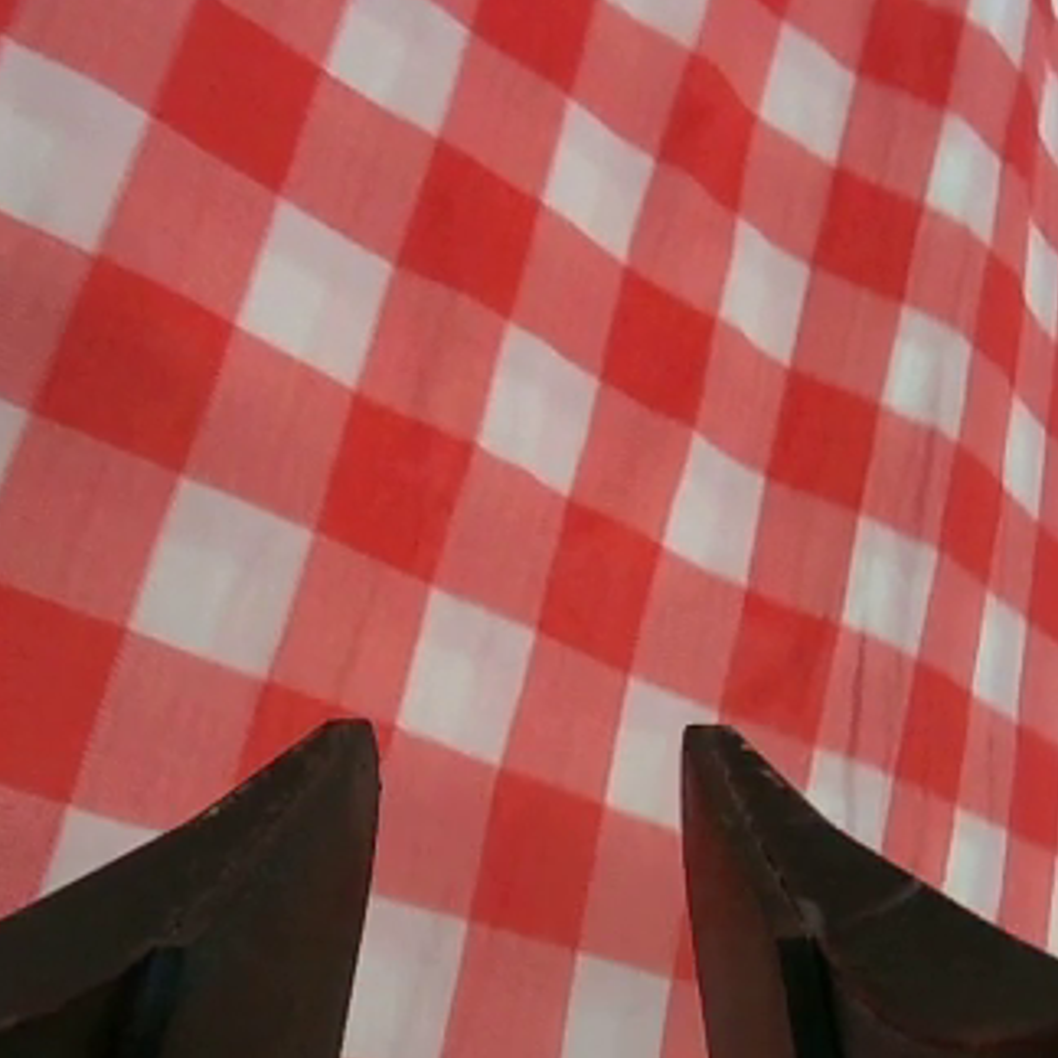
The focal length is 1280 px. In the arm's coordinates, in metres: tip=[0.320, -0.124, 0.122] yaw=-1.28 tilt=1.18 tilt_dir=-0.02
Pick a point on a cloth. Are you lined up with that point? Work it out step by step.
Cloth: at (511, 285)
Going straight down, the gripper lands at: (219, 793)
Error right in the picture: about 0.062 m
Error up in the picture: about 0.116 m
Picture right, in the arm's axes = (cos(yaw), sin(yaw)) = (cos(-1.28), sin(-1.28)) = (0.287, -0.958)
Picture up, in the arm's axes = (-sin(yaw), cos(yaw)) = (0.958, 0.287)
Move = error right * picture right + error up * picture up = 0.062 * (0.287, -0.958) + 0.116 * (0.958, 0.287) = (0.129, -0.026) m
Goal = tip + move = (0.320, -0.124) + (0.129, -0.026) = (0.449, -0.150) m
Length of the move = sqrt(0.129^2 + (-0.026)^2) = 0.132 m
Lined up (within 0.02 m)? 0.132 >= 0.02, so no
